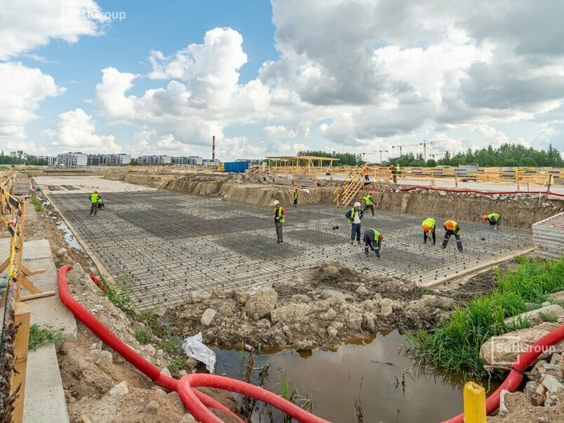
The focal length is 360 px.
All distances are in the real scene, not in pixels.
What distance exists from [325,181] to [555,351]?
19875 millimetres

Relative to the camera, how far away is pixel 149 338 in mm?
4637

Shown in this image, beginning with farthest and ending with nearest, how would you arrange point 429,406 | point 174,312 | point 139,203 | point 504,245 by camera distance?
point 139,203
point 504,245
point 174,312
point 429,406

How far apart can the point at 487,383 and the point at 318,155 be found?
7075 cm

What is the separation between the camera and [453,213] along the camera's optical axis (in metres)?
15.3

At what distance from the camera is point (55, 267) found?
5820 mm

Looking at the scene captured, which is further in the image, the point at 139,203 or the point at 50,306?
the point at 139,203

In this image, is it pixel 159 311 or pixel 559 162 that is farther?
pixel 559 162

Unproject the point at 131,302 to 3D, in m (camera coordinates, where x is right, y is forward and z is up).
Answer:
(-2.42, 5.97, -1.48)

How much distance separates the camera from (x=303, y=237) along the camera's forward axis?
1115 cm

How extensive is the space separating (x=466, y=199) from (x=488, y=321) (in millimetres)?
12314

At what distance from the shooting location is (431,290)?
637cm

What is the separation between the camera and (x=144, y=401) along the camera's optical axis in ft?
8.91

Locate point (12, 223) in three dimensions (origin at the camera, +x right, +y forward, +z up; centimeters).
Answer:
(-369, 521, -17)

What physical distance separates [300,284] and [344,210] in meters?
11.3

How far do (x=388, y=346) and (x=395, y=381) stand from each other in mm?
780

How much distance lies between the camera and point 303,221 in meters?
14.3

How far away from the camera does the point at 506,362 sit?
3.63m

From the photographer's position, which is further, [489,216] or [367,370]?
[489,216]

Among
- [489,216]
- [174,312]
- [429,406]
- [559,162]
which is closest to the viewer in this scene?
[429,406]

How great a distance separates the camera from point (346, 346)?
190 inches

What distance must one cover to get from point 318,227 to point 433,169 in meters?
17.5

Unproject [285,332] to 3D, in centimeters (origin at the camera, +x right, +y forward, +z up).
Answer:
(5, 492, -166)
